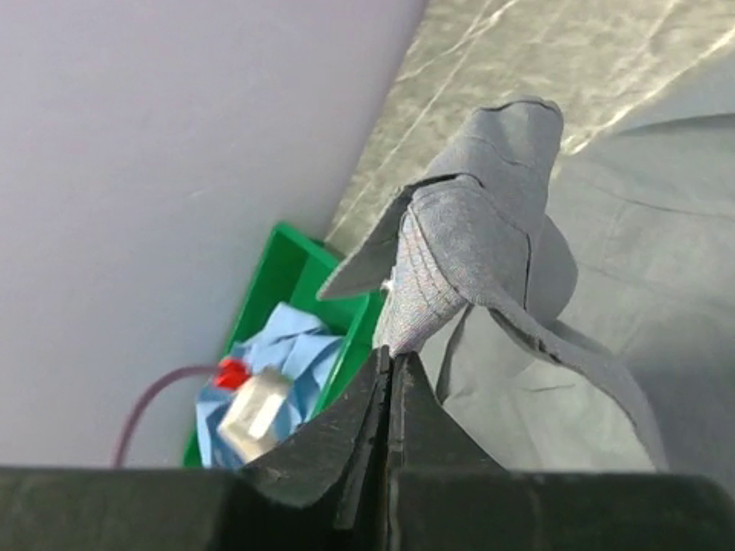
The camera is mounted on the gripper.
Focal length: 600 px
In the depth comparison of point <633, 537> and point <239, 185>, the closer one is point <633, 537>.
The camera depth at point <349, 112> is 31 inches.
Looking at point <101, 97> and point <512, 127>, the one further back is point <101, 97>.
The Euclidean distance from point <512, 127> to point <349, 112> measures 24 inches.
